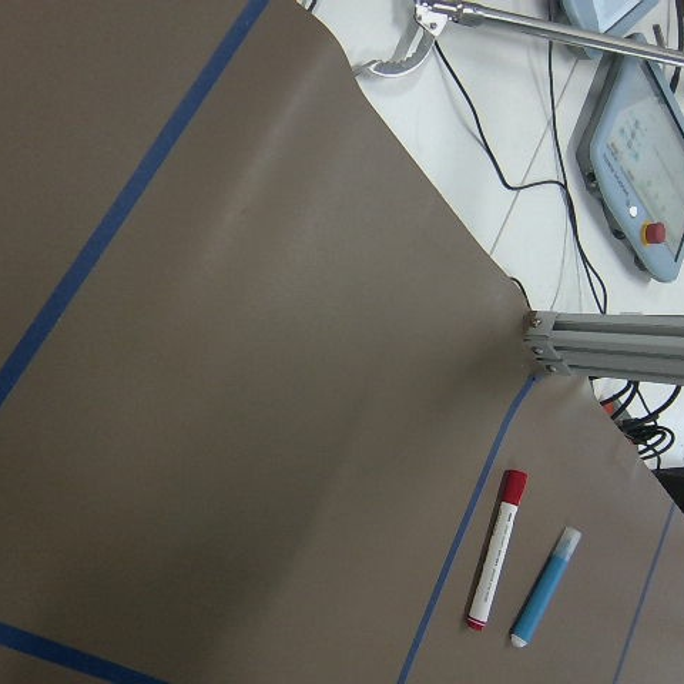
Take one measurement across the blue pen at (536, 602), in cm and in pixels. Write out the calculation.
Real size ≈ 13.4 cm
Edge pixels: (515, 646), (574, 529)
Apparent size = √((574 - 515)² + (646 - 529)²) = 131 px
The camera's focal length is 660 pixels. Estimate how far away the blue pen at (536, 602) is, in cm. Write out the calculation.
Depth = focal length · real size / apparent size = 660 · 13.4 / 131 = 67.5 cm
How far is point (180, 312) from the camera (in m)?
0.39
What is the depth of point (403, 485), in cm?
52.0
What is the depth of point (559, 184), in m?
0.82
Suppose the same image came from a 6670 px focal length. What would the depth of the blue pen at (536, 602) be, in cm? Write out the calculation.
Depth = focal length · real size / apparent size = 6670 · 13.4 / 131 = 682.3 cm
